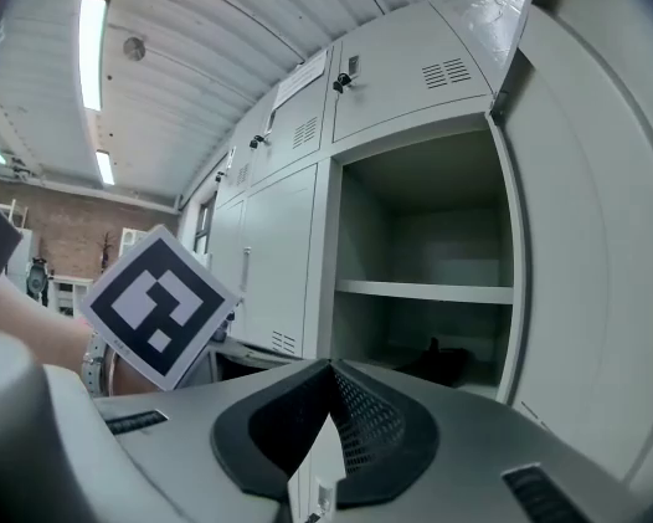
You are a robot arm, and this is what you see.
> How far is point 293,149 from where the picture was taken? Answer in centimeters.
37.1 cm.
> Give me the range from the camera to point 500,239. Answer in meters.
0.368 m.
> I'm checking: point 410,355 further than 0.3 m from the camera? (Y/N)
Y.
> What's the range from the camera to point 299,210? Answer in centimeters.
32.7 cm.
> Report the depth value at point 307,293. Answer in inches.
11.5 in.
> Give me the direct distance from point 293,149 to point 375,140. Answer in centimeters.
20.2 cm.
